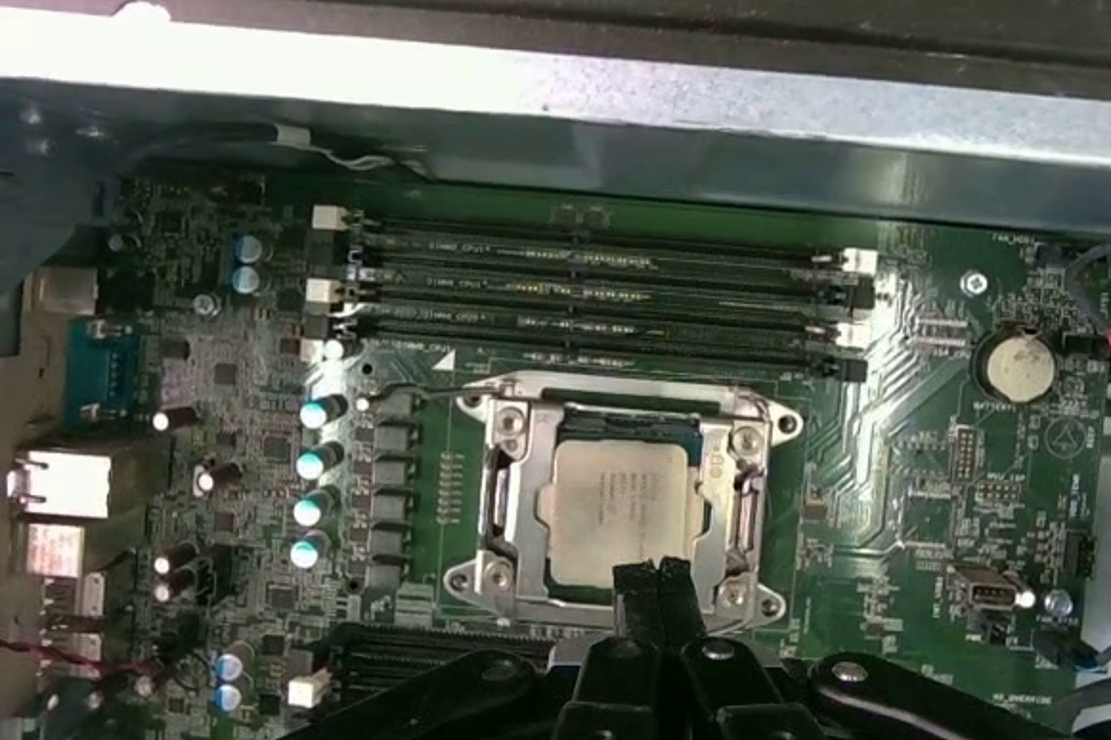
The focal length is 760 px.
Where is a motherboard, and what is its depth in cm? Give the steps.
Location: (440, 400)
Opposite edges: (159, 460), (1098, 460)
Apparent size = 1098 − 159 = 939 px
True size ≈ 28.3 cm
Distance from the camera = focal length × true size ÷ apparent size = 760 × 28.3 ÷ 939 = 22.9 cm
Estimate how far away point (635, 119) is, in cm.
7.6
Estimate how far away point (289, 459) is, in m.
0.227
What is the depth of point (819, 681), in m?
0.108
